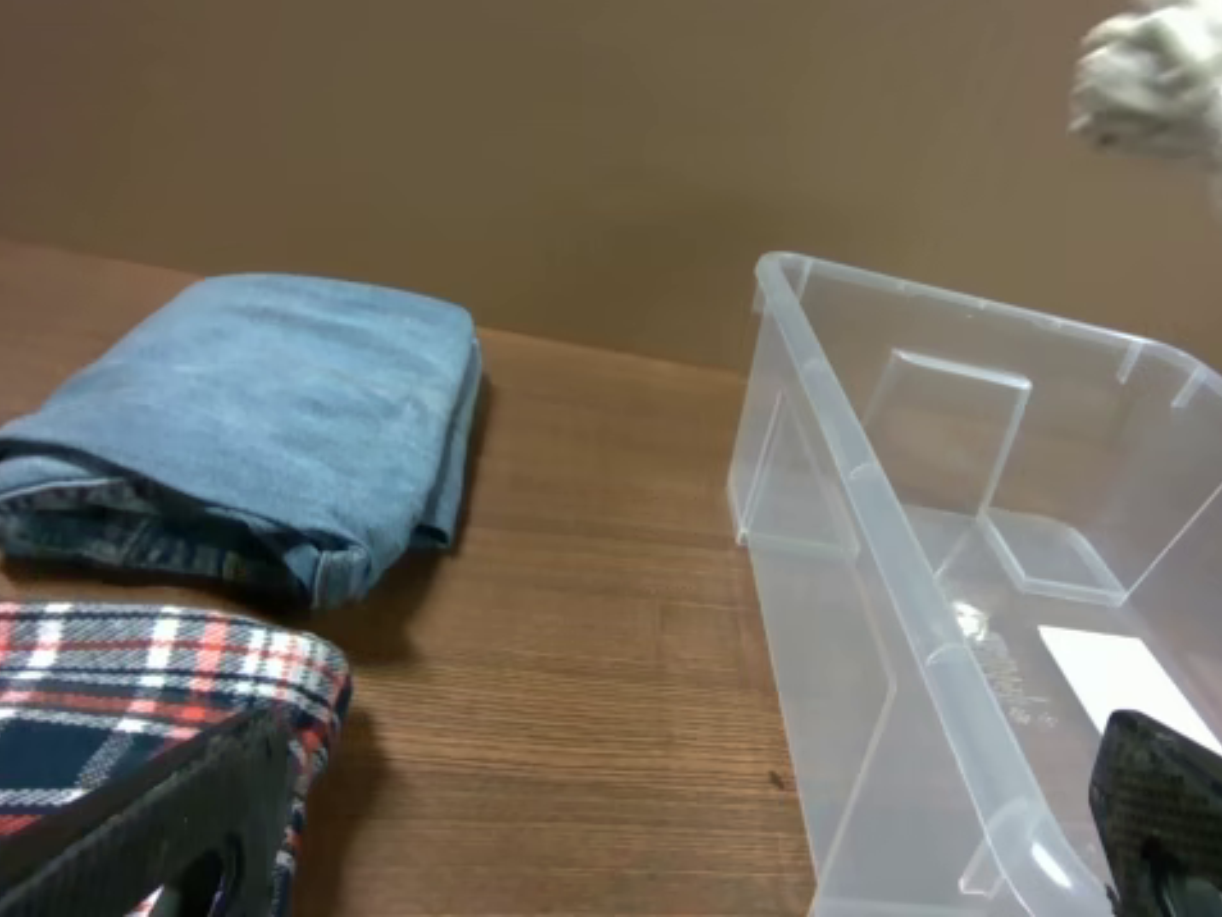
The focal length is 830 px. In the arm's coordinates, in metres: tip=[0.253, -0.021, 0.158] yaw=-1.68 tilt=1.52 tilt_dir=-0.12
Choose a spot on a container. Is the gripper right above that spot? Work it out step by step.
Container: pixel (895, 590)
Where the gripper would land: below the picture
Offset right in the picture ≈ 0.067 m
Offset up in the picture ≈ 0.110 m
Picture right, in the arm's axes = (cos(yaw), sin(yaw)) = (cos(-1.68), sin(-1.68)) = (-0.109, -0.994)
Picture up, in the arm's axes = (-sin(yaw), cos(yaw)) = (0.994, -0.109)
Move = offset right * picture right + offset up * picture up = 0.067 * (-0.109, -0.994) + 0.110 * (0.994, -0.109) = (0.102, -0.079) m
New position = tip + move = (0.253, -0.021) + (0.102, -0.079) = (0.355, -0.100) m
Length of the move = sqrt(0.102^2 + (-0.079)^2) = 0.129 m
Lined up (within 0.02 m)? 0.129 >= 0.02, so no
